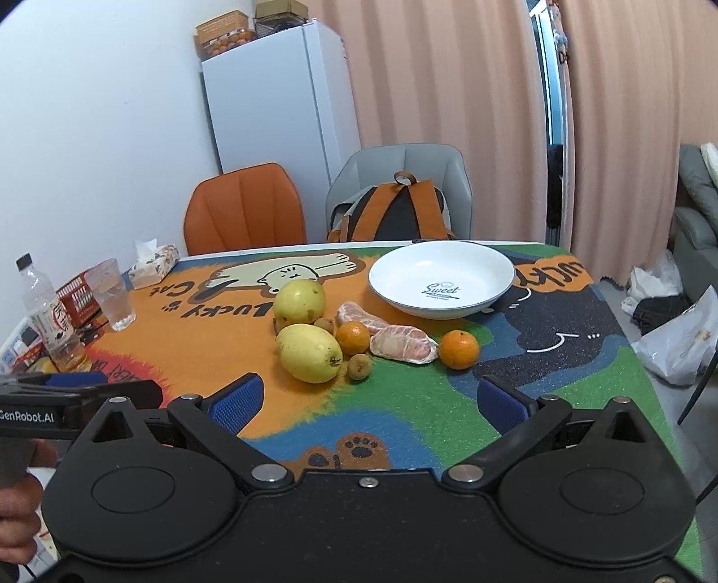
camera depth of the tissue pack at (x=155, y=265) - 0.672 m.
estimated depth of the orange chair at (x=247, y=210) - 1.229 m.
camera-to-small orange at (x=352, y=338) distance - 0.371 m.
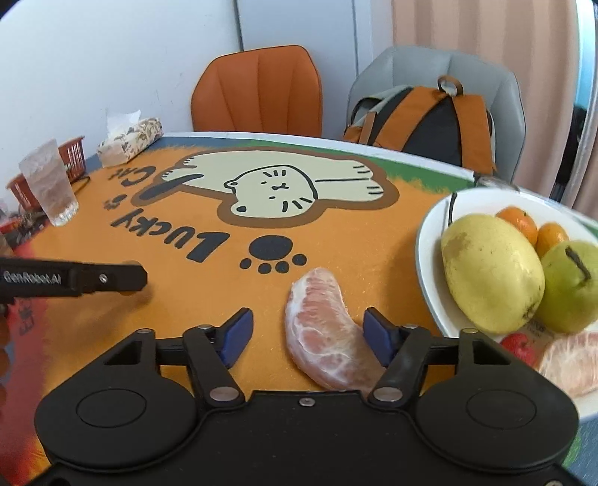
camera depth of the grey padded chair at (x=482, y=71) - 0.480 m.
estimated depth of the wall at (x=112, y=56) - 0.517 m.
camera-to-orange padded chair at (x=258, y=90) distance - 0.891 m.
